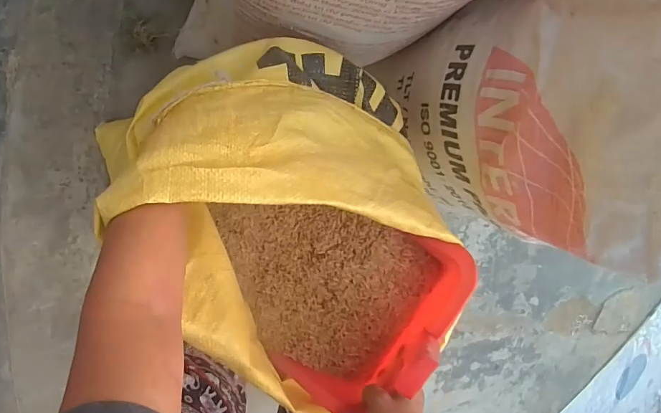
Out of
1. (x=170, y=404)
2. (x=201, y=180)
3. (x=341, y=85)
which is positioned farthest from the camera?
(x=341, y=85)

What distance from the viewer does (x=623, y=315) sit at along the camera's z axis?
1.731m

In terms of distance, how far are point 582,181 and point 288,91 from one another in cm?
30.2

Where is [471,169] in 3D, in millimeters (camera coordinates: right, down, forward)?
(175, -45, 523)

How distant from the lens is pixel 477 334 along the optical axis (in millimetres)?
1380

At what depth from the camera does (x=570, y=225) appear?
38.7cm

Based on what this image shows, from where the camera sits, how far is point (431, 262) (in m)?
0.533

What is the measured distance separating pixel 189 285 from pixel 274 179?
0.453ft

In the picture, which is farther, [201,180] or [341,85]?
[341,85]

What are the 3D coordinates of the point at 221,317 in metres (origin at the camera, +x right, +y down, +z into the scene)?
(-0.097, 0.101, 0.381)

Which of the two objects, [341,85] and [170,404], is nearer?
[170,404]

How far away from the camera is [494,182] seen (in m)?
0.478

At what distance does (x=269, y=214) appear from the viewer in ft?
1.697

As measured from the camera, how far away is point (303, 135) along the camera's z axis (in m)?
0.393

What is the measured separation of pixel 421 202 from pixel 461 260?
0.255ft

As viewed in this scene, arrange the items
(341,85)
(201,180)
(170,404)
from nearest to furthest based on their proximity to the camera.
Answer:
(170,404)
(201,180)
(341,85)

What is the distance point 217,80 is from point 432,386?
125.8 centimetres

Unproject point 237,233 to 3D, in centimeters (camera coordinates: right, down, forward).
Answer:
(-10.9, 3.2, 51.2)

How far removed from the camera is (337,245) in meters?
0.513

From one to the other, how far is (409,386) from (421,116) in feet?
1.294

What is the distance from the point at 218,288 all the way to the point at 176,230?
102mm

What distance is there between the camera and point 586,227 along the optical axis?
35.6 centimetres
